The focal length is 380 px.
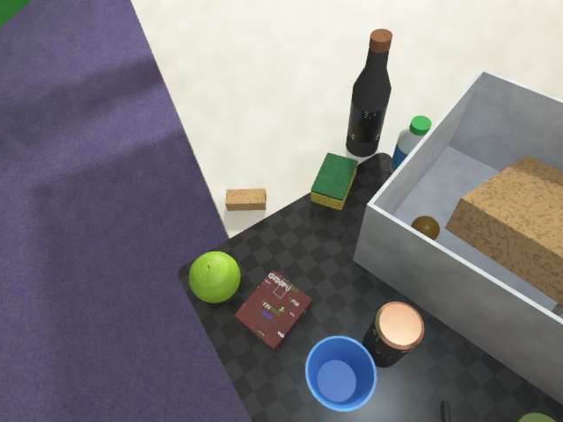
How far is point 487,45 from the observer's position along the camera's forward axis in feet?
2.787

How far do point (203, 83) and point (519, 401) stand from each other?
2.617ft

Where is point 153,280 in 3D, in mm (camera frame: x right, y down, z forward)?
(-499, 269, 1458)

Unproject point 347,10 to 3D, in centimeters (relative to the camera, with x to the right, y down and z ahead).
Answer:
(16.5, -50.1, 95.1)

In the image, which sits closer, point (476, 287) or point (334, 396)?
point (476, 287)

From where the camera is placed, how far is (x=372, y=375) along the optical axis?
0.451m

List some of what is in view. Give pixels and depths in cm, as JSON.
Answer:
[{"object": "bottle", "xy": [370, 98], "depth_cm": 59.3}, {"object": "box", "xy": [274, 310], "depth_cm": 54.7}, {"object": "cup", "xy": [340, 374], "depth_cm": 52.1}]

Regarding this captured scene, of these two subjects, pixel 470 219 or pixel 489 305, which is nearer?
pixel 489 305

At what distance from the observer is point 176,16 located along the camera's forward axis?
0.990 m

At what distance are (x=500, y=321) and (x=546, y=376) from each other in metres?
0.099

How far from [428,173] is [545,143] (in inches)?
6.76

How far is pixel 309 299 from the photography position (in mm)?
553

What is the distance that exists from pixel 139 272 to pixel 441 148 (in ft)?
4.005

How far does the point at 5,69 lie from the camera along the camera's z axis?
2202mm

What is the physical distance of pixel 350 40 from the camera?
89.0cm

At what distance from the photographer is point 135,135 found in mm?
1856

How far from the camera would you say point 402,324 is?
424mm
